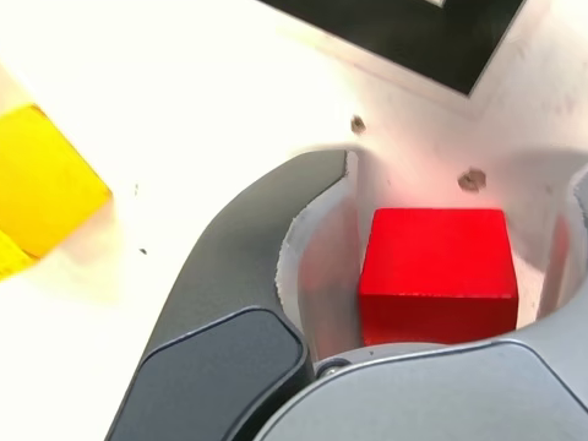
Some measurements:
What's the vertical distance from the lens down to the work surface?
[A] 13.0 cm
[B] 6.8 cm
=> [A]
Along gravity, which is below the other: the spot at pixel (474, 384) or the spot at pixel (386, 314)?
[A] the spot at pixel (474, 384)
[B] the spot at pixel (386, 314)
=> [B]
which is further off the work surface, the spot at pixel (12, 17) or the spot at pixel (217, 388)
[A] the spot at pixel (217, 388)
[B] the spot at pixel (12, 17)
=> [A]
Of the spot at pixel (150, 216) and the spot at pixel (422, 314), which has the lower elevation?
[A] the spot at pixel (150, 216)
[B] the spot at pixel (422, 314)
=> [A]
